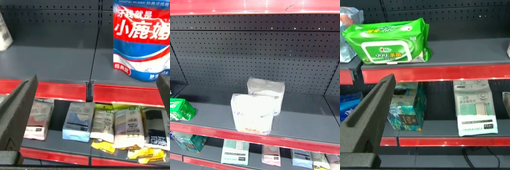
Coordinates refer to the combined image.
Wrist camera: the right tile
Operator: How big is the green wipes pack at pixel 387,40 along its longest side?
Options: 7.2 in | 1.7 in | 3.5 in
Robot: 7.2 in
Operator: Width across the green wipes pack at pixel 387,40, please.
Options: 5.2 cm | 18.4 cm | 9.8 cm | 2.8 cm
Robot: 9.8 cm
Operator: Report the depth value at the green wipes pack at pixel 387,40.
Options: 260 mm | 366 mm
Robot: 366 mm
